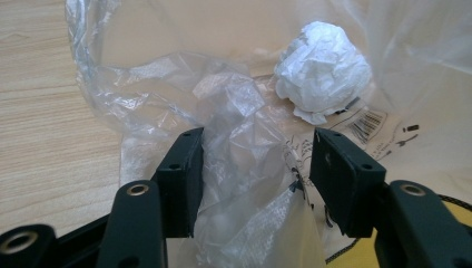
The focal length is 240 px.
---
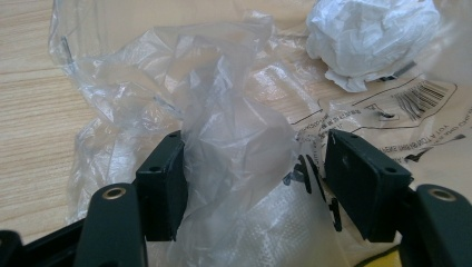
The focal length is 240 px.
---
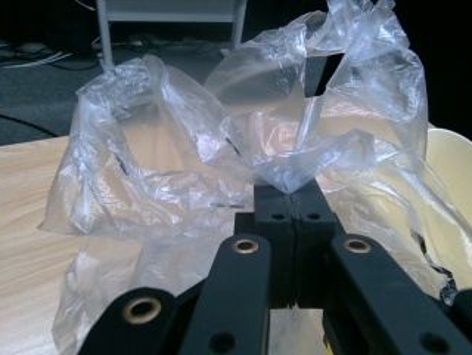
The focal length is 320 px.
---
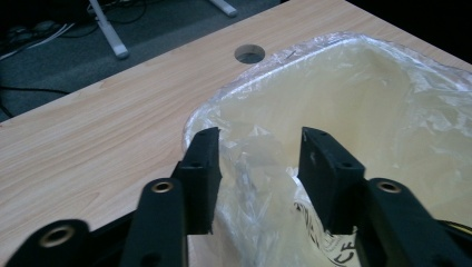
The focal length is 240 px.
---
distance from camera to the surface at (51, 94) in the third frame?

Roughly 152.1cm

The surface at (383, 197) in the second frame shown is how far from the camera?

Roughly 6.6cm

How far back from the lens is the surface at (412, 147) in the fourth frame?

Roughly 16.3cm

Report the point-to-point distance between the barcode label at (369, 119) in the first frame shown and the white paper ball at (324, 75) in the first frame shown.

Roughly 5.6cm

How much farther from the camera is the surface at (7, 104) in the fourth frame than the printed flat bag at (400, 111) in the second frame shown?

109.5cm

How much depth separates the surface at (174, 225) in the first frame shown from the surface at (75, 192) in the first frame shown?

Roughly 5.8cm

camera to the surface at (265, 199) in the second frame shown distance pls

Roughly 8.7cm

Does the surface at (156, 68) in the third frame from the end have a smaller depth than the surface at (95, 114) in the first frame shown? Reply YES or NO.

YES

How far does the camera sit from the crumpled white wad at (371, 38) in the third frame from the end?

Roughly 11.2cm

